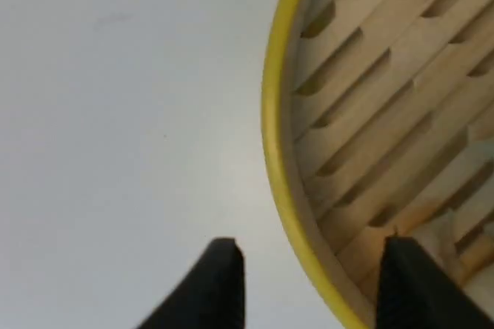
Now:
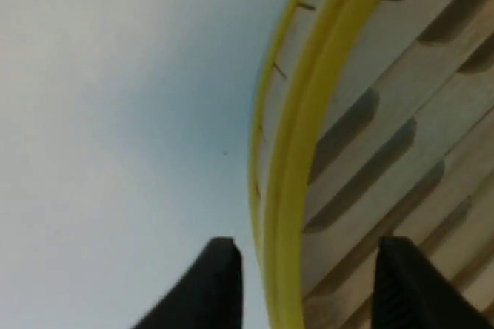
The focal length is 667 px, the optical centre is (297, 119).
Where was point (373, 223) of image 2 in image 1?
[362, 123]
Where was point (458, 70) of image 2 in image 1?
[421, 15]
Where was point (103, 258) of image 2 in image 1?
[181, 143]
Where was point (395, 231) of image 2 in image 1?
[376, 132]
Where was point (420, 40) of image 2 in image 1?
out of view
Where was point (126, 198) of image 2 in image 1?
[197, 102]
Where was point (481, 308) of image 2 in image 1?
[443, 195]
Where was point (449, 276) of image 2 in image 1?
[417, 168]
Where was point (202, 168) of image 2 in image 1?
[246, 85]
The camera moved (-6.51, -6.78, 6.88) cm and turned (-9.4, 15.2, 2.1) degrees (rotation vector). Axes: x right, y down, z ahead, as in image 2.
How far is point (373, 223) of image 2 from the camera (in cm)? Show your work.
In image 1: (362, 123)
Lens distortion: small
Corrected for the turn = (362, 123) rotated by (9.4, -15.2, -2.1) degrees = (181, 12)
Shift in y = 12 - 223 = -211 px
Pixels from centre = 12 - 119 = -107 px
Depth = (focal length * move down - pixels from centre * move ahead) / shift = (667 * (-6.78) - (-107) * 6.88) / (-211) = (-4522.26 - (-736.16)) / (-211) = -3786.1 / (-211) = 17.9 cm
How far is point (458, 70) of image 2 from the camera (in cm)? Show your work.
In image 1: (421, 15)
Lens distortion: small
Corrected for the turn = (421, 15) rotated by (9.4, -15.2, -2.1) degrees = (237, -101)
Shift in x = 237 - 458 = -221 px
Pixels from centre = 237 - 297 = -60 px
Depth = (focal length * move right - pixels from centre * move ahead) / shift = (667 * (-6.51) - (-60) * 6.88) / (-221) = (-4342.17 - (-412.8)) / (-221) = -3929.37 / (-221) = 17.8 cm
